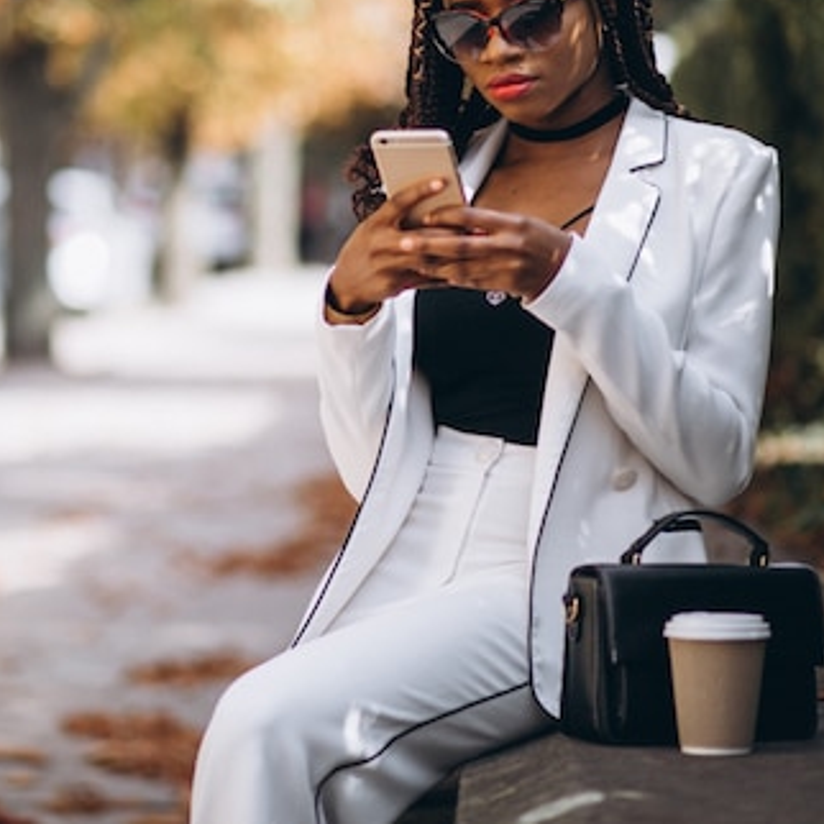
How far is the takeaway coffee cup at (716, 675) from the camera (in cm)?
342.6
